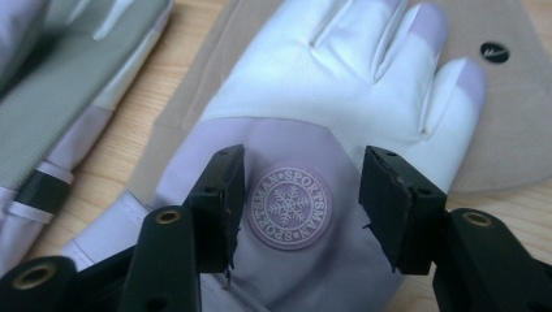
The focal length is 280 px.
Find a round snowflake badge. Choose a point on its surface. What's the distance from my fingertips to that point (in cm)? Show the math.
Where the fingertips would meet: at (297, 172), depth ~ 11.2 cm
Round snowflake badge: at (289, 207), depth ~ 9.6 cm
Forward = object depth - fingertip depth = 9.6 - 11.2 = -1.6 cm
Right of the fingertips ~ -0.4 cm
Down from the fingertips ~ 1.1 cm
Straight-line distance = sqrt(forward**2 + right**2 + down**2) = sqrt((-1.6)**2 + (-0.4)**2 + 1.1**2) = 2.0 cm
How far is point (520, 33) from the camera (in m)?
0.16
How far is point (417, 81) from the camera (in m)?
0.12
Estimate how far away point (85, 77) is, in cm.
16.7
